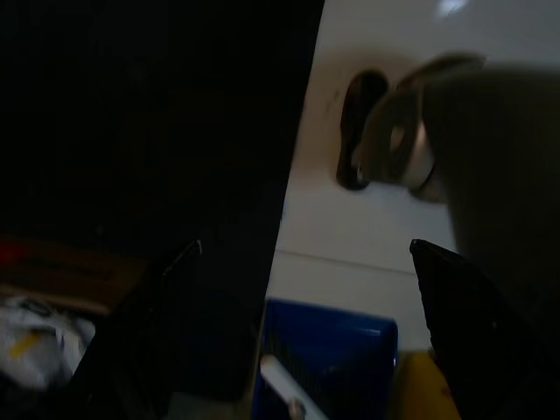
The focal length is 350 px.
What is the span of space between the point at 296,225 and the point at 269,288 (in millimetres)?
128

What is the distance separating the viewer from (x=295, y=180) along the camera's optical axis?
0.566 metres

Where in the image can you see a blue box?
(328, 349)

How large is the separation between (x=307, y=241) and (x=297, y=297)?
0.111m

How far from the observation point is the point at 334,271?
0.628 metres

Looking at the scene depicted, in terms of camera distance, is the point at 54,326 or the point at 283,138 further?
the point at 283,138

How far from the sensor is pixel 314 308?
1.950 ft

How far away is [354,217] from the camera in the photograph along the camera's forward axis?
0.594 metres

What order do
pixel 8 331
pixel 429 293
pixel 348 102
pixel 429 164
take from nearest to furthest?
pixel 429 293, pixel 429 164, pixel 8 331, pixel 348 102

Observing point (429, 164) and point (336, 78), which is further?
point (336, 78)

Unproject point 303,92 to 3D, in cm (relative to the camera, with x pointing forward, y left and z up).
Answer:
(52.6, -3.5, 17.8)

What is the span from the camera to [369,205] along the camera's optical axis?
0.584 metres

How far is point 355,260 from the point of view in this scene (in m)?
0.622

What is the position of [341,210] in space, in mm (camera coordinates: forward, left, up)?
(590, -103, 0)

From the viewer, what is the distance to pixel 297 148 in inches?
21.61

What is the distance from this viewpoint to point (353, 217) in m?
0.594

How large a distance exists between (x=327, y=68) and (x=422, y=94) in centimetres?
36.5

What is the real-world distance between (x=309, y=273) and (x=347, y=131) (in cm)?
25.6
